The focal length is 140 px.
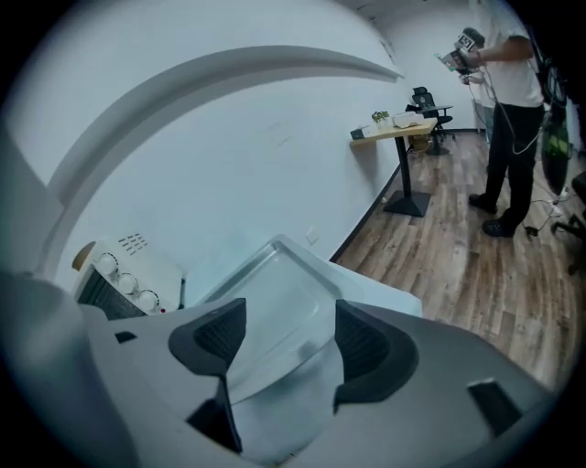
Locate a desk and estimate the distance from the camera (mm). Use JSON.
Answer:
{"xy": [393, 132], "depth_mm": 637}

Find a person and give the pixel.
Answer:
(514, 82)

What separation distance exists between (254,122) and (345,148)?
64.0 cm

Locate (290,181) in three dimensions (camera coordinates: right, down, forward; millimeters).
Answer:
(-9, -276, 709)

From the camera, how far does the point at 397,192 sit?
1.184m

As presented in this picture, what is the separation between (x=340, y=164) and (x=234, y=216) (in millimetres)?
747

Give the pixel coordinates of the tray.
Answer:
(275, 298)

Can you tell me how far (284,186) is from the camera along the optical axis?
698mm

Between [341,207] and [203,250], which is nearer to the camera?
[203,250]

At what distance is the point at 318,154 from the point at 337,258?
2.388 ft

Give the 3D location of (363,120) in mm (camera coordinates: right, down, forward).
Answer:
(613, -972, 912)

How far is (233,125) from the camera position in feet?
1.712

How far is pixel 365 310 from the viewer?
0.063 meters

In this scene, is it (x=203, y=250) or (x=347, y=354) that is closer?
(x=347, y=354)

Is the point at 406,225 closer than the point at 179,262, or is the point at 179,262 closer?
the point at 179,262

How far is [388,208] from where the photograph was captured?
110.9cm

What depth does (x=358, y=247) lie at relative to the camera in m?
1.006

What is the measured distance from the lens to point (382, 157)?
109.2 centimetres

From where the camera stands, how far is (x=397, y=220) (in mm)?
1011

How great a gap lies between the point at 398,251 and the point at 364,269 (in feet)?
0.947
